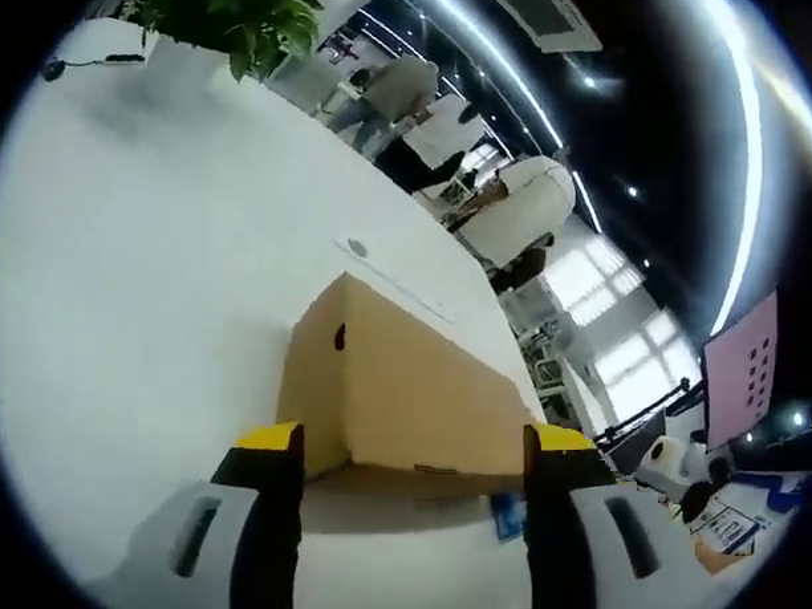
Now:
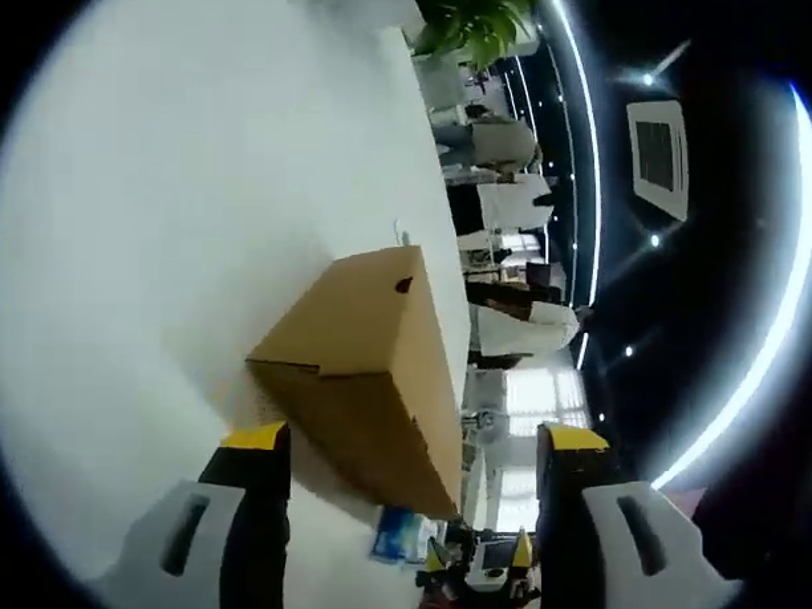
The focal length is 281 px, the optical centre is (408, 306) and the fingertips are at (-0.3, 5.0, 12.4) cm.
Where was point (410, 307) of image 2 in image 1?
[350, 358]
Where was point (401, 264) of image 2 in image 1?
[335, 311]
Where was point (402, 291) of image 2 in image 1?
[340, 347]
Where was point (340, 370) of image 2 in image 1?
[331, 465]
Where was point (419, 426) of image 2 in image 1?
[429, 465]
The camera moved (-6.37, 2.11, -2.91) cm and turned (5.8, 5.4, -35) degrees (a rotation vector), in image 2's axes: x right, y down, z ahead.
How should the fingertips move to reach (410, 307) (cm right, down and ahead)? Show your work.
Match in image 1: (350, 358)
Lens distortion: small
Without the rotation = (350, 358) rotated by (-5.8, -5.4, 35) degrees = (293, 335)
Parallax in x = 293 - 410 = -117 px
Pixels from centre = 293 - 408 = -115 px
Depth = (focal length × move right - pixels from centre × move ahead) / parallax = (281 × (-6.37) - (-115) × (-2.91)) / (-117) = (-1789.97 - 334.65) / (-117) = -2124.62 / (-117) = 18.2 cm
Right of the camera = (x - centre x) × depth / focal length = (410 - 408) × 18.2 / 281 = 0.1 cm
Down from the camera = (y - centre y) × depth / focal length = (307 - 306) × 18.2 / 281 = 0.1 cm
From the fingertips = (right, down, depth) - fingertips = (0.1, 0.1, 18.2) - (-0.3, 5.0, 12.4) = (0.4, -4.9, 5.8) cm
Between the fingers? no
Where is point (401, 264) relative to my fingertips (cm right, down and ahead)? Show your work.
Match in image 1: (335, 311)
Lens distortion: small
Without the rotation = (335, 311) rotated by (-5.8, -5.4, 35) degrees = (310, 286)
Parallax in x = 310 - 401 = -91 px
Pixels from centre = 310 - 408 = -98 px
Depth = (focal length × move right - pixels from centre × move ahead) / parallax = (281 × (-6.37) - (-98) × (-2.91)) / (-91) = (-1789.97 - 285.18) / (-91) = -2075.15 / (-91) = 22.8 cm
Right of the camera = (x - centre x) × depth / focal length = (401 - 408) × 22.8 / 281 = -0.6 cm
Down from the camera = (y - centre y) × depth / focal length = (264 - 306) × 22.8 / 281 = -3.4 cm
From the fingertips = (right, down, depth) - fingertips = (-0.6, -3.4, 22.8) - (-0.3, 5.0, 12.4) = (-0.3, -8.4, 10.4) cm
Between the fingers? no
